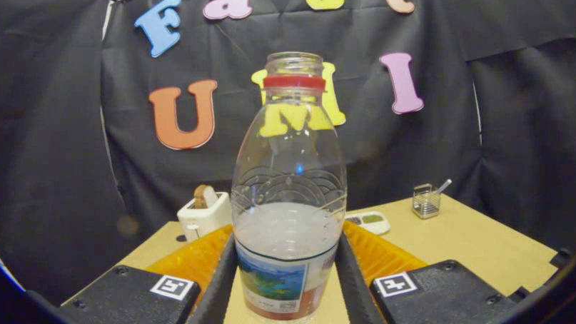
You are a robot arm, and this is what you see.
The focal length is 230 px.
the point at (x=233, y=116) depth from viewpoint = 0.77 meters.
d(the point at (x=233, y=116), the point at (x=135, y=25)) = 0.64 meters.
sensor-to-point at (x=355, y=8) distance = 0.64 meters.
